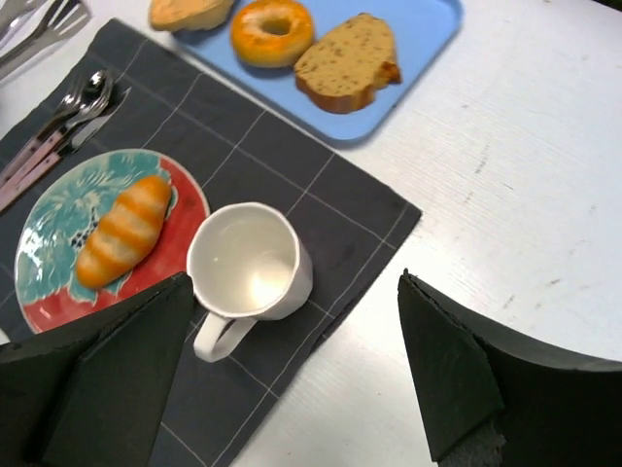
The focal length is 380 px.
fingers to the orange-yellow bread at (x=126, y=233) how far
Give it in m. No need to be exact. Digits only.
0.28
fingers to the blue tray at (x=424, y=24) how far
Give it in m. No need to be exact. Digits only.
0.40
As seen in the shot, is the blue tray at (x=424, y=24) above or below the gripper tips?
above
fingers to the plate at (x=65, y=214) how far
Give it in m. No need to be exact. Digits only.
0.38
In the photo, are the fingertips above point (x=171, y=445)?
yes
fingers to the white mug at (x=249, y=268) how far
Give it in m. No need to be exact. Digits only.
0.20
